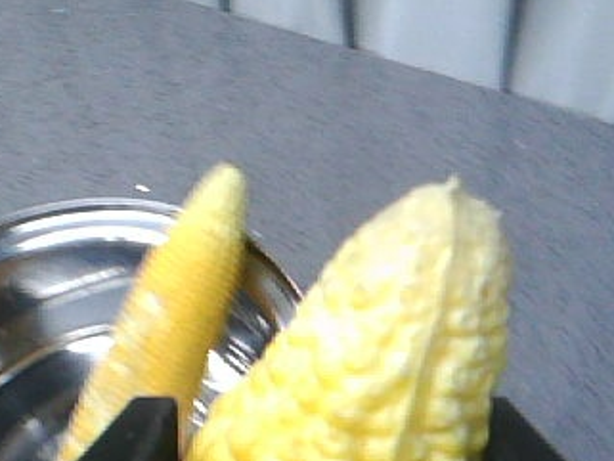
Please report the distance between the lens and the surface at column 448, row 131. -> 68.7 cm.
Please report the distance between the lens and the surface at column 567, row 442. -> 52.2 cm.
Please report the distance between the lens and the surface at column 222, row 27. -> 77.8 cm.
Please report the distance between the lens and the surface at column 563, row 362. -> 55.5 cm.
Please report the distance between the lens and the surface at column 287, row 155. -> 68.0 cm.
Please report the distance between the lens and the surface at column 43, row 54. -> 76.9 cm.
